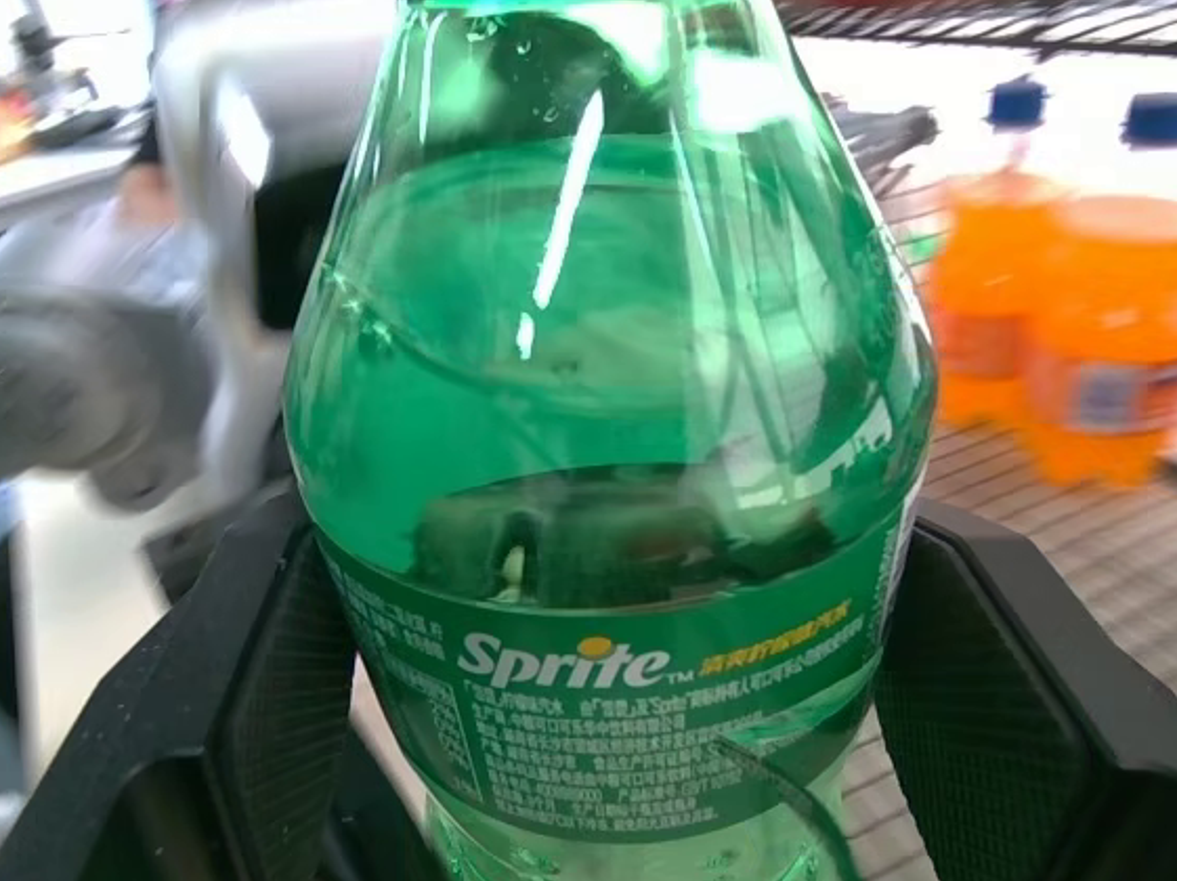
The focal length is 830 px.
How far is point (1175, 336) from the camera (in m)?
0.32
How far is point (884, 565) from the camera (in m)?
0.07
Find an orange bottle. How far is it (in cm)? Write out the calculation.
Position in the image: (989, 269)
Edges: (963, 423), (1020, 80)
Span in pixels = √((1020 − 963)² + (423 − 80)²) = 348 px
Real span ≈ 15.4 cm
Depth = focal length × real span ÷ span in pixels = 830 × 15.4 ÷ 348 = 36.7 cm
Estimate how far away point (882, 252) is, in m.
0.07
